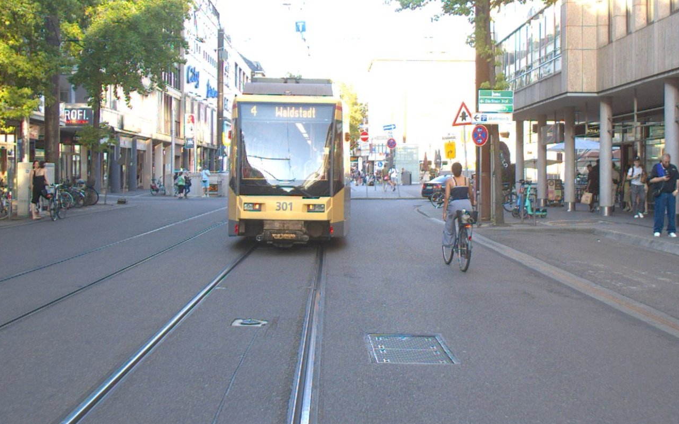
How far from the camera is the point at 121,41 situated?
33.9m

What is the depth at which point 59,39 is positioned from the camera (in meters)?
30.3

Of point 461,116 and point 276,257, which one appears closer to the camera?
point 276,257

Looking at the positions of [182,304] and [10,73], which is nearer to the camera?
[182,304]

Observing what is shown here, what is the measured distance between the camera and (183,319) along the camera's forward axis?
9.34 m

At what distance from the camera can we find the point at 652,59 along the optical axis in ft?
75.5

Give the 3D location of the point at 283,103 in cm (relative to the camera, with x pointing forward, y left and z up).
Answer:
(1662, 108, 200)

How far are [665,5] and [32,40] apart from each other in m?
19.1

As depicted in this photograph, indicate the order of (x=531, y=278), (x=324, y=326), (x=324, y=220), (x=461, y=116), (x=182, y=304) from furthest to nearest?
1. (x=461, y=116)
2. (x=324, y=220)
3. (x=531, y=278)
4. (x=182, y=304)
5. (x=324, y=326)

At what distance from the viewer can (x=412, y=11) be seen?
26.2 meters

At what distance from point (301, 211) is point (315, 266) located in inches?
64.0

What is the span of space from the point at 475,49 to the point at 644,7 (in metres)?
4.96

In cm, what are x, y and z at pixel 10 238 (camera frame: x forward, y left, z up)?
(1976, 741, -57)

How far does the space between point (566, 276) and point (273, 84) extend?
702cm

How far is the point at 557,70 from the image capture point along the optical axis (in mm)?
29316

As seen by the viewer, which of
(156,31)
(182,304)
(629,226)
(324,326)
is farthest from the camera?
(156,31)

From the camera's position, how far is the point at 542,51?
107 ft

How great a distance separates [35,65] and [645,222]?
18488 mm

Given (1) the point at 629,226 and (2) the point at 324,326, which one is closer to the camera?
(2) the point at 324,326

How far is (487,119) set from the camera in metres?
25.0

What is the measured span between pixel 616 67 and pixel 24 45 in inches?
699

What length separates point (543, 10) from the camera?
31562 millimetres

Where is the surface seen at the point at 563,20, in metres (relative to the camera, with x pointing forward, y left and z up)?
(28.05, -7.42, 6.06)
